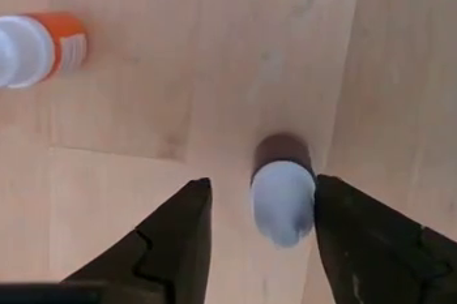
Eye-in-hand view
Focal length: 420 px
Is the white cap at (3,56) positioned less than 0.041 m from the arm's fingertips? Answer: Nope
